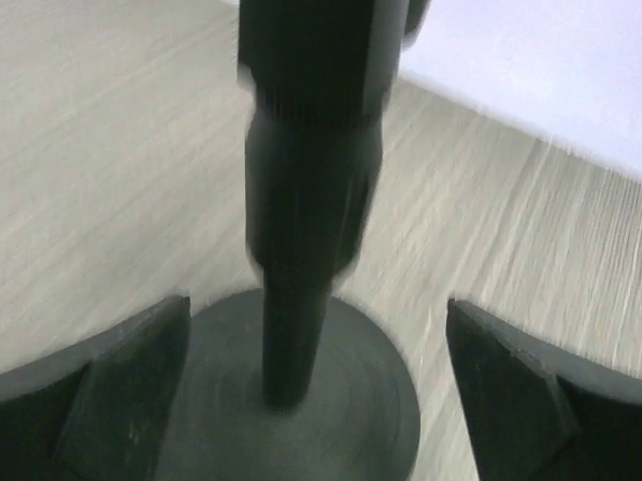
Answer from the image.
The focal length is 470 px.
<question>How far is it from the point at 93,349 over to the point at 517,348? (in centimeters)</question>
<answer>8.6</answer>
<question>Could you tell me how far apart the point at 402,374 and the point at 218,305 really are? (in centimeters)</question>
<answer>8.1</answer>
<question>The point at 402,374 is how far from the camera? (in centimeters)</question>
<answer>18.7</answer>
